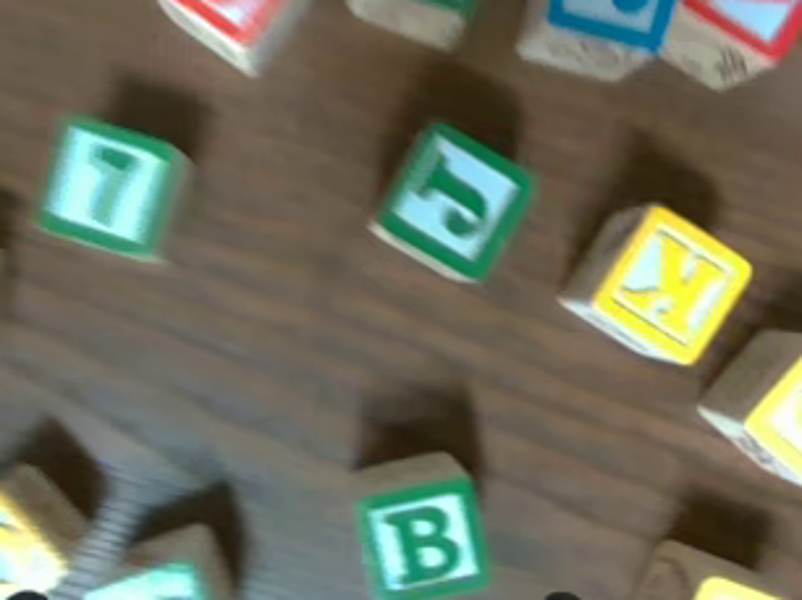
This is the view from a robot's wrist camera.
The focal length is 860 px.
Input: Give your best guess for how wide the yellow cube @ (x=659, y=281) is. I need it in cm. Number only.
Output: 3.6
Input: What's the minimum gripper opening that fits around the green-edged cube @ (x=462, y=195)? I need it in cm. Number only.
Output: 3.2
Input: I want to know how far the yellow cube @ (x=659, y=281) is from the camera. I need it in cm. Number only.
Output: 21.1
